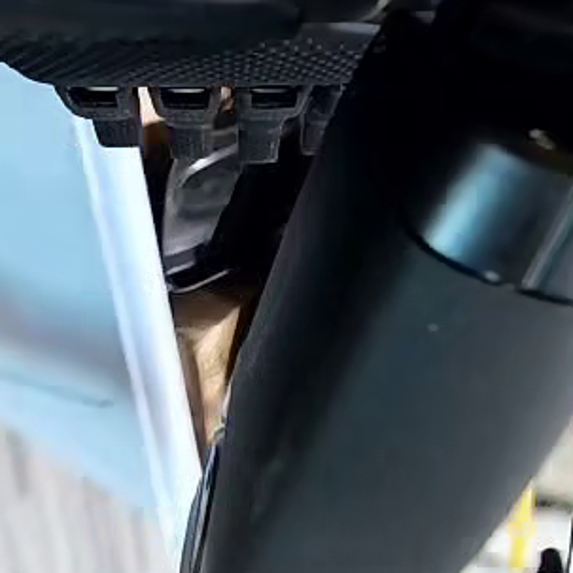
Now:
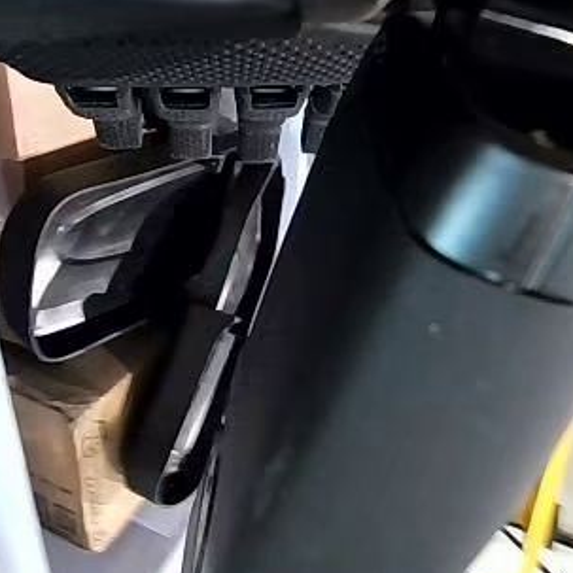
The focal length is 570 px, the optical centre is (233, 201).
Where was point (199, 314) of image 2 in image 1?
hidden
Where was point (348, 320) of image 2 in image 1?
on the gripper
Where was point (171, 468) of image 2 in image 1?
hidden
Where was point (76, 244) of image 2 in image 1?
[185, 200]
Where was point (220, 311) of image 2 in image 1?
hidden
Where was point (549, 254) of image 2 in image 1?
on the gripper
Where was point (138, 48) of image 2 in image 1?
on the gripper
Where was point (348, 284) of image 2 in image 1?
on the gripper
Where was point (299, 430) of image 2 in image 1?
on the gripper
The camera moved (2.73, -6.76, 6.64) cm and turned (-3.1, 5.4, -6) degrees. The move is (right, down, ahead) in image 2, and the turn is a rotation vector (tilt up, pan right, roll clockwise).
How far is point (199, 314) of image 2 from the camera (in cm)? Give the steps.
In image 1: hidden, so can't triangulate
Estimated depth ≈ 44.3 cm
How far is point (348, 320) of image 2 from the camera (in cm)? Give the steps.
In image 1: it moves with the camera, so can't triangulate
Estimated depth ≈ 5.5 cm
